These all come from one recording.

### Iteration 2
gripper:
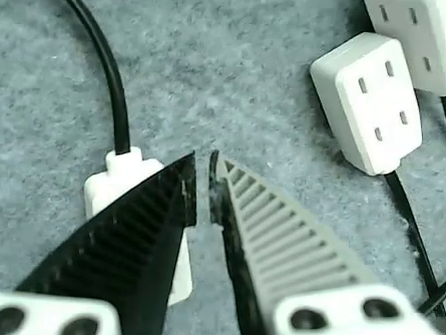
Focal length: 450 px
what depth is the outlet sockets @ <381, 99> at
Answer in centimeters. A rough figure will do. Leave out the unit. 17

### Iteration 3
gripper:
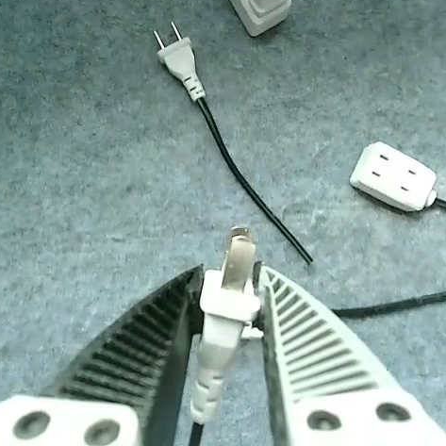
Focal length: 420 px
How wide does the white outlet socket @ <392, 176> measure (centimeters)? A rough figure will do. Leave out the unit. 3
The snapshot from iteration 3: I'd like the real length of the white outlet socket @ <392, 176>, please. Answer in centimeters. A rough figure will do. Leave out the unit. 5
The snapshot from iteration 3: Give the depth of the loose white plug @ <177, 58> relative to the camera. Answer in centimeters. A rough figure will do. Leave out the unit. 27
